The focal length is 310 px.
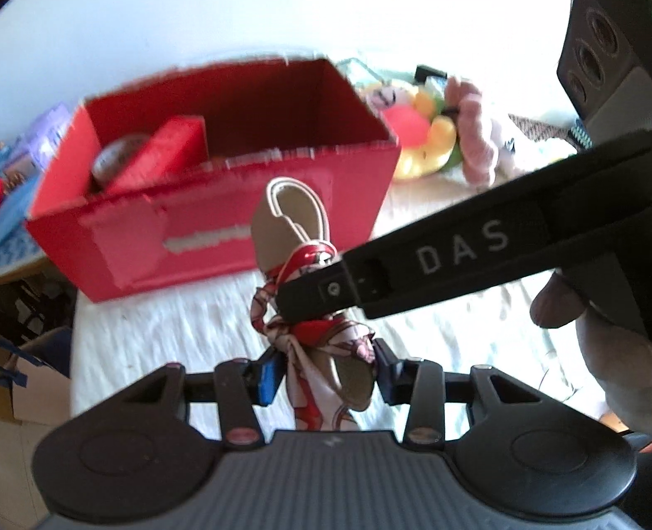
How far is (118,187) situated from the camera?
9.45 inches

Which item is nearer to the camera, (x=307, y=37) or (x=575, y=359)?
(x=575, y=359)

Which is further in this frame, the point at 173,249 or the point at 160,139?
the point at 160,139

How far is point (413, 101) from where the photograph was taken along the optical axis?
377 mm

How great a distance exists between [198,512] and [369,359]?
0.308 feet

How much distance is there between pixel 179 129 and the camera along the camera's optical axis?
0.30 meters

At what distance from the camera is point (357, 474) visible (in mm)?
48

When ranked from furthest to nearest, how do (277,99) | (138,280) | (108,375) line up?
(277,99) → (138,280) → (108,375)

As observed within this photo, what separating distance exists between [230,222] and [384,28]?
0.69 metres

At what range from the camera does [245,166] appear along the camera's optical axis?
20.7 cm

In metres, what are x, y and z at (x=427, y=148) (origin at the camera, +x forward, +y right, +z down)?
(0.361, 0.128, -0.150)

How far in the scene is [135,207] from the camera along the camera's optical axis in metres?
0.20

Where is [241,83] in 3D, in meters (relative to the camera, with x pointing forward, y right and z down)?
(0.319, -0.104, -0.220)

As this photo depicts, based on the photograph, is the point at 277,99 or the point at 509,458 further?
the point at 277,99

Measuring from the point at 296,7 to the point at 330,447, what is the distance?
778 millimetres

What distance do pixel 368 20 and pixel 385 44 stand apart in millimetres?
87

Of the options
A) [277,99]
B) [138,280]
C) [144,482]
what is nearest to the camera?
[144,482]

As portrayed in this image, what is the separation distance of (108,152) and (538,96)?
129.4 cm

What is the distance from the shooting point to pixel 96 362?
0.23 metres

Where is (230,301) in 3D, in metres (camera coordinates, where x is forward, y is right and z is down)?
(0.288, -0.092, 0.035)

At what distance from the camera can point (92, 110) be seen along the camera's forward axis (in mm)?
259

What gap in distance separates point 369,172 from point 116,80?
715 mm

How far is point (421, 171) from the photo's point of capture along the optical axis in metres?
0.39
